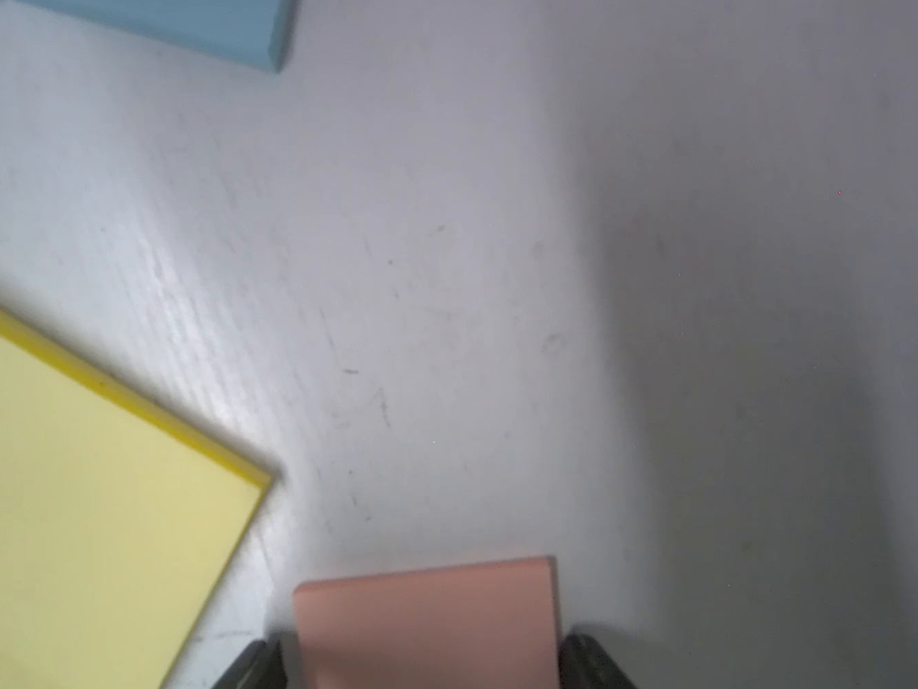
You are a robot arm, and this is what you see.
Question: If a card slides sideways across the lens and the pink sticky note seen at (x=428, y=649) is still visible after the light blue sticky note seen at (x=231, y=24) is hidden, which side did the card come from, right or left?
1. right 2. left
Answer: 2.

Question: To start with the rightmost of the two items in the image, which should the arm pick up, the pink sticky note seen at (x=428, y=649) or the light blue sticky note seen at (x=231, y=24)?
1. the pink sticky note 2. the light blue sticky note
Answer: 1.

